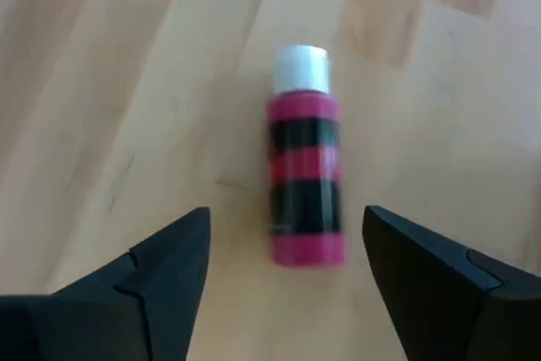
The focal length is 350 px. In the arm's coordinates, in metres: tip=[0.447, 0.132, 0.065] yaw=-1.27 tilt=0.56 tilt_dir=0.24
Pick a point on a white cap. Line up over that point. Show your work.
White cap: at (301, 72)
Going straight down, the gripper lands at: (284, 226)
Error right in the picture: about 0.008 m
Error up in the picture: about 0.070 m
Picture right, in the arm's axes = (cos(yaw), sin(yaw)) = (cos(-1.27), sin(-1.27)) = (0.296, -0.955)
Picture up, in the arm's axes = (-sin(yaw), cos(yaw)) = (0.955, 0.296)
Move = error right * picture right + error up * picture up = 0.008 * (0.296, -0.955) + 0.070 * (0.955, 0.296) = (0.069, 0.013) m
New position = tip + move = (0.447, 0.132) + (0.069, 0.013) = (0.516, 0.145) m
Distance to move = sqrt(0.069^2 + 0.013^2) = 0.070 m
Lined up already (within 0.02 m)? 0.070 >= 0.02, so no
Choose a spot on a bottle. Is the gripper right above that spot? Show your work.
Bottle: at (305, 173)
Going straight down, the gripper lands at: (284, 226)
Error right in the picture: about 0.009 m
Error up in the picture: about 0.021 m
Picture right, in the arm's axes = (cos(yaw), sin(yaw)) = (cos(-1.27), sin(-1.27)) = (0.296, -0.955)
Picture up, in the arm's axes = (-sin(yaw), cos(yaw)) = (0.955, 0.296)
Move = error right * picture right + error up * picture up = 0.009 * (0.296, -0.955) + 0.021 * (0.955, 0.296) = (0.023, -0.002) m
New position = tip + move = (0.447, 0.132) + (0.023, -0.002) = (0.470, 0.130) m
Distance to move = sqrt(0.023^2 + (-0.002)^2) = 0.023 m
Lined up (within 0.02 m)? 0.023 >= 0.02, so no
